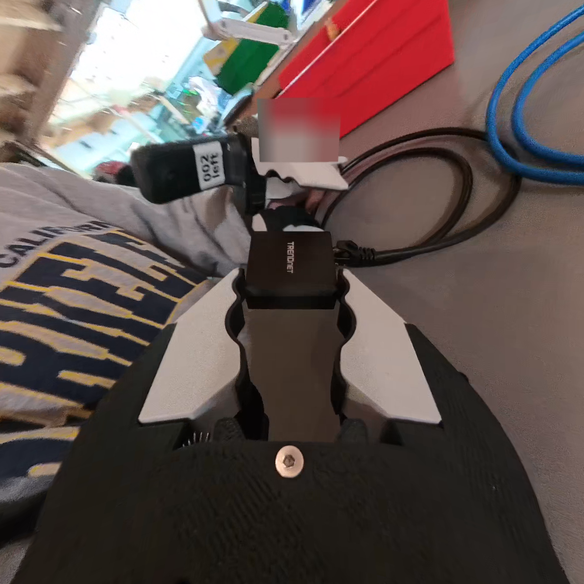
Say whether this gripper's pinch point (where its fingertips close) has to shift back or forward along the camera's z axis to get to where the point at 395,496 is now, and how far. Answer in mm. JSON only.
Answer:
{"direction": "back", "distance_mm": 108}

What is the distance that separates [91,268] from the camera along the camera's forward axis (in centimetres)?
25.0

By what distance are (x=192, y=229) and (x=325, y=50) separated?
27.8cm

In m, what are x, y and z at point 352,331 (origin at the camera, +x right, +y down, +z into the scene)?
(0.022, 0.014, 0.089)

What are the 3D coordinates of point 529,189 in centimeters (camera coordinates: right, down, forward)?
(15.0, -6.5, 15.5)

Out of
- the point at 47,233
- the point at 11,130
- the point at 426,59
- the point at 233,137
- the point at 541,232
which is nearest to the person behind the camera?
the point at 541,232

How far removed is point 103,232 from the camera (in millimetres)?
296

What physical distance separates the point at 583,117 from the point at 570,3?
16.7 centimetres

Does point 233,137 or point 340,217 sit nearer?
point 233,137

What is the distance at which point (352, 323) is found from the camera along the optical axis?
3.71 inches

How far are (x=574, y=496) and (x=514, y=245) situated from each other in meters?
0.119

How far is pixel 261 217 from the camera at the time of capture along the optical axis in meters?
0.218

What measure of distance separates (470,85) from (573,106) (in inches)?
4.66

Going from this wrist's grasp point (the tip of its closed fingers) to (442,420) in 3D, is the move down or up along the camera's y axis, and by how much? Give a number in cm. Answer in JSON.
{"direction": "down", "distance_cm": 4.6}

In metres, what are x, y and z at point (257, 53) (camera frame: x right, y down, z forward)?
(-0.115, -0.803, 0.824)

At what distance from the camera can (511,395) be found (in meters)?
0.112

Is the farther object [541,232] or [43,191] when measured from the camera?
[43,191]

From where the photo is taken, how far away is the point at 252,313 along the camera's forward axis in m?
0.292

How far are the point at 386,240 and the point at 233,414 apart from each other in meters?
0.189

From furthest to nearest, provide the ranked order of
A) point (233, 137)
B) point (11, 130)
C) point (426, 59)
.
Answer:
point (11, 130), point (426, 59), point (233, 137)

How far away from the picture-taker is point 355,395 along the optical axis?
0.068 metres

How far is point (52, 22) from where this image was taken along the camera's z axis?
394.6cm

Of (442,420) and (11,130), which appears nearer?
(442,420)

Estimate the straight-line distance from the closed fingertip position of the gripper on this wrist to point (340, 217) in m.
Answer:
0.151

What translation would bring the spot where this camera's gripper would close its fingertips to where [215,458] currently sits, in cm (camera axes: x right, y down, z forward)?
(-1.6, 4.8, -10.3)

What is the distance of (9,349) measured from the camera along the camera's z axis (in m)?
0.180

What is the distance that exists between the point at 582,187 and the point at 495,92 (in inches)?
4.60
